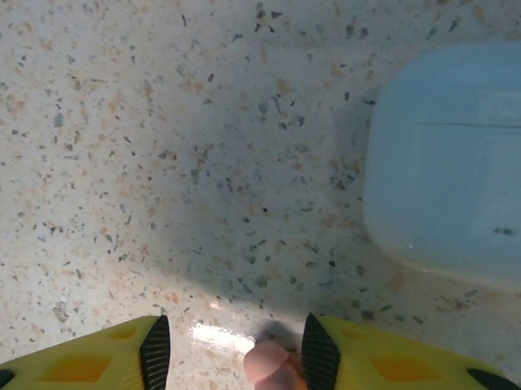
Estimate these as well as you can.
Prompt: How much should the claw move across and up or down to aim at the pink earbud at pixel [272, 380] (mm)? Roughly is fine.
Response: Adjust 10 mm to the right and 15 mm down.

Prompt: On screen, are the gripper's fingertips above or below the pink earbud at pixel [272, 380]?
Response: The gripper's fingertips appear above the pink earbud at pixel [272, 380] in the picture.

